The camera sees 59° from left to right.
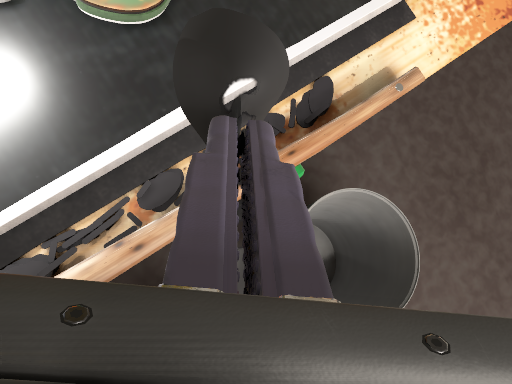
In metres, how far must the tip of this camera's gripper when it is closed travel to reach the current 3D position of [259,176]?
0.06

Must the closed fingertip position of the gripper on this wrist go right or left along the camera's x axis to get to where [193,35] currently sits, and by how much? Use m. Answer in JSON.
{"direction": "left", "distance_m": 0.023}

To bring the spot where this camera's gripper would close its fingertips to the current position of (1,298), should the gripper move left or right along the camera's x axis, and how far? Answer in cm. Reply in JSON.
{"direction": "left", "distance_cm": 3.2}

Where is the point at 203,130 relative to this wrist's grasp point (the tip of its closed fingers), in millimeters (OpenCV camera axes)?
(-18, -8, 19)

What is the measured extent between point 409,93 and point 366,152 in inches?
10.96

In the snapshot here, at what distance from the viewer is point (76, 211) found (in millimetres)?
360

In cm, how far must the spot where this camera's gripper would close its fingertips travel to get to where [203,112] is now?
2.7

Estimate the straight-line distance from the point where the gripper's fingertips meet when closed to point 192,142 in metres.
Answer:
0.19

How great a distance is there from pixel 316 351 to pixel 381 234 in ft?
3.62

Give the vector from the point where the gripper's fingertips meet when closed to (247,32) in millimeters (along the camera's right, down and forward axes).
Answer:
(4, -53, 7)

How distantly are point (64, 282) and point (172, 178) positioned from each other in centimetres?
31.0

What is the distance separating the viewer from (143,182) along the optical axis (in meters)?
0.38

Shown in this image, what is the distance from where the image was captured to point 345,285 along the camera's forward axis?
1.28 meters

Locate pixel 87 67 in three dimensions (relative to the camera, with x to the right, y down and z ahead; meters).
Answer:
(-0.132, -0.097, 0.355)

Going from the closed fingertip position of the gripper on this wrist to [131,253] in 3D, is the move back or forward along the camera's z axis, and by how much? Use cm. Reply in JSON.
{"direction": "forward", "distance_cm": 12.9}

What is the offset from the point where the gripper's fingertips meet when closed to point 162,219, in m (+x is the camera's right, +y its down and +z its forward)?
(-0.063, 0.043, 0.139)

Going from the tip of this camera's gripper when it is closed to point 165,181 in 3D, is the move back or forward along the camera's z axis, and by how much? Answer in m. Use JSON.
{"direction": "forward", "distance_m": 0.173}

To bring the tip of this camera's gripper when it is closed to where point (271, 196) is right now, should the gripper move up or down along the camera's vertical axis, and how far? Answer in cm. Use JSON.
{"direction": "down", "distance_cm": 2.4}

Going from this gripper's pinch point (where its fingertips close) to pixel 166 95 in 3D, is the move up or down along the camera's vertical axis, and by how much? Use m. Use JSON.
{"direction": "up", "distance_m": 0.055}

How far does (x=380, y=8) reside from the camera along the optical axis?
43.9 centimetres
